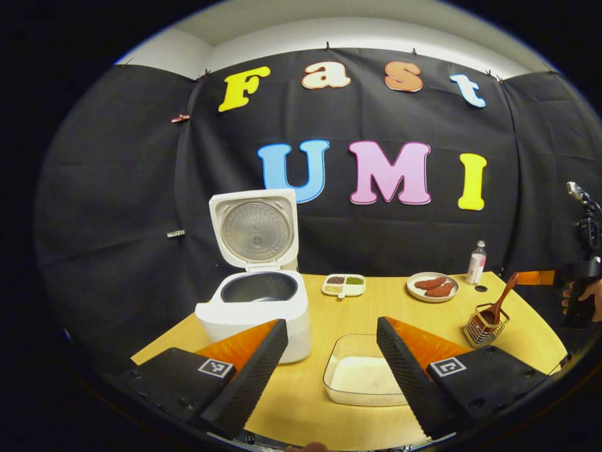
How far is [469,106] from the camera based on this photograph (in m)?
0.547

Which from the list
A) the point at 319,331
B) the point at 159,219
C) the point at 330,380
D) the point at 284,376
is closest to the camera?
the point at 330,380

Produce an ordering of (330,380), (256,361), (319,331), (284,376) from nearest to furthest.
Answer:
(256,361)
(330,380)
(284,376)
(319,331)

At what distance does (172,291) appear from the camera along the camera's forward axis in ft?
2.826

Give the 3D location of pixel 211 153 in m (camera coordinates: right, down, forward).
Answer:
(-0.468, -0.415, 0.894)

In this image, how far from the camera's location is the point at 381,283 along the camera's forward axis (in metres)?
0.707

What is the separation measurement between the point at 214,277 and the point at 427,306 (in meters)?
1.067

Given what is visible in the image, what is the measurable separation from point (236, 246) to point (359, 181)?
21.46 inches

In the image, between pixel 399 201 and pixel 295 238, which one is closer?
pixel 295 238

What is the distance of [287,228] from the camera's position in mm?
557

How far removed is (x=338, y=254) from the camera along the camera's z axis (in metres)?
0.846

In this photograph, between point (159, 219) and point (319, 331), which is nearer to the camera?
point (319, 331)

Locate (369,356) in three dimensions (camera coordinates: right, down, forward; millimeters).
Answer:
(138, 327, 335)

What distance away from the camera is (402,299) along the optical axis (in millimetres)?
577

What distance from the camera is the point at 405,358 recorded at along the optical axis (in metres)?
0.073

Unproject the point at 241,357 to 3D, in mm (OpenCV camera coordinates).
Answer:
(-37, 83, 87)

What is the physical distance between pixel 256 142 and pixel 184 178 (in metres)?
0.462

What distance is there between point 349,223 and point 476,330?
651 mm

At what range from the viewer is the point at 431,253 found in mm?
728

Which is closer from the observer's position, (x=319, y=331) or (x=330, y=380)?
(x=330, y=380)

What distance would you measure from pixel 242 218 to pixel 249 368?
496mm

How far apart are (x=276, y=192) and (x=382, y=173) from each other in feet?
1.559

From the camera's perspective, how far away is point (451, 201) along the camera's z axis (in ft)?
2.197
